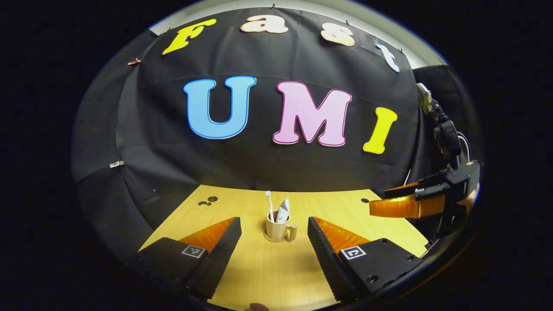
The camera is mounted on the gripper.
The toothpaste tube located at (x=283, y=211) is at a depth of 16.9 inches.
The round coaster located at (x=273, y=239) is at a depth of 16.3 inches.
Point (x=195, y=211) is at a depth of 19.9 inches.
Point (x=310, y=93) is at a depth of 20.4 inches.
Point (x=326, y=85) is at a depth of 19.9 inches.
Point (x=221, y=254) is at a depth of 3.0 inches.
